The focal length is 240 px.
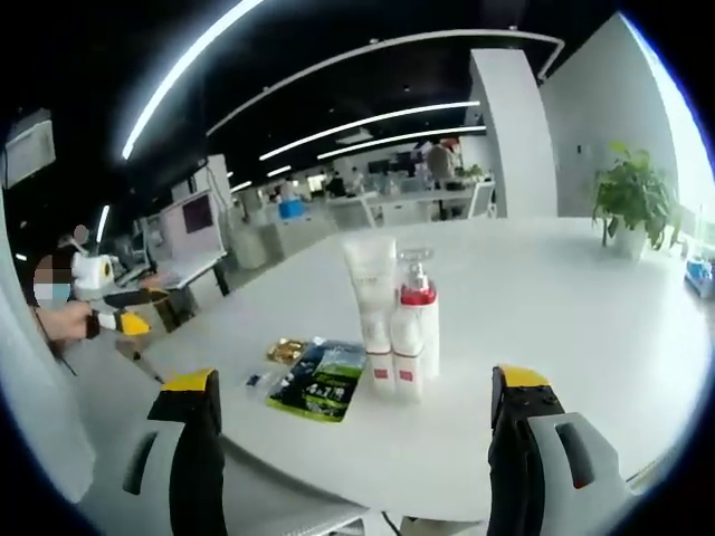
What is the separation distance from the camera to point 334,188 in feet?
16.306

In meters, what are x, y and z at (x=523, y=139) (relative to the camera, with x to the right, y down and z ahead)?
(1.947, -1.492, 1.892)

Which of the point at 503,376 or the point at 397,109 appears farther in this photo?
the point at 397,109

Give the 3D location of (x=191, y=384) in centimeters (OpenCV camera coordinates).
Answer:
(-7.0, 5.0, 7.5)

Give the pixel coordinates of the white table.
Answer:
(558, 324)

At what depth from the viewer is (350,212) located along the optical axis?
2276 mm

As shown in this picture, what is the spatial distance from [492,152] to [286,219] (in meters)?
2.918

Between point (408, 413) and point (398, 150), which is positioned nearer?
point (408, 413)

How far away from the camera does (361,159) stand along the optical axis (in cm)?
484.3

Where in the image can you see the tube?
(372,307)

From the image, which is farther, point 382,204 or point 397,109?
point 397,109

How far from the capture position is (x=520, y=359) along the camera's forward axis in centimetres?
24.8

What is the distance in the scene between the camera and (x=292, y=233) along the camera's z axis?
3.047 meters

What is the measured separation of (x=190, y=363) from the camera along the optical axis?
387 millimetres

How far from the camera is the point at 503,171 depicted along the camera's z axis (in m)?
2.164

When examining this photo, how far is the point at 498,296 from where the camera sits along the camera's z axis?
408mm

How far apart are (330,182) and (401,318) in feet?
16.875

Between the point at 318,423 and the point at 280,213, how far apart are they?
330.2cm

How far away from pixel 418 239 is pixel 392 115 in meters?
4.342
